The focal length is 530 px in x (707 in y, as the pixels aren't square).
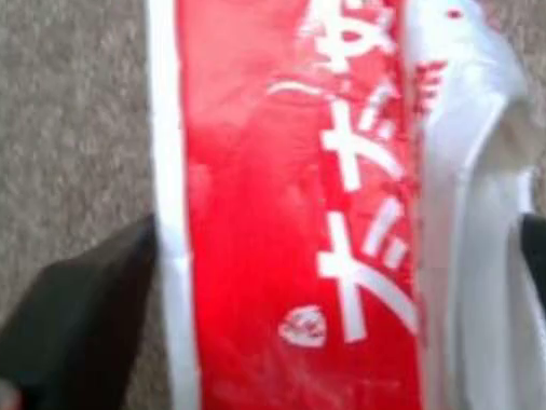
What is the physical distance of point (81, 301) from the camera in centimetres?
9.3

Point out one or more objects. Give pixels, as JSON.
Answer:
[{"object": "red wrapper", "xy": [294, 209]}]

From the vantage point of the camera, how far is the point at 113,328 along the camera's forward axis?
101 mm

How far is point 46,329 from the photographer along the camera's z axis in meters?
0.088

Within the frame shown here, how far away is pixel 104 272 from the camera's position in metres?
0.101

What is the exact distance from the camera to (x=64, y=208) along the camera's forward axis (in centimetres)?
15.9

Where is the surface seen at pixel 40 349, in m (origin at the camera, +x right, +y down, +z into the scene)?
(-0.036, 0.017, 0.084)

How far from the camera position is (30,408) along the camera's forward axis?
0.078m

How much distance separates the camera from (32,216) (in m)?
0.159

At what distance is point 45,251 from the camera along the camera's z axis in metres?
0.157
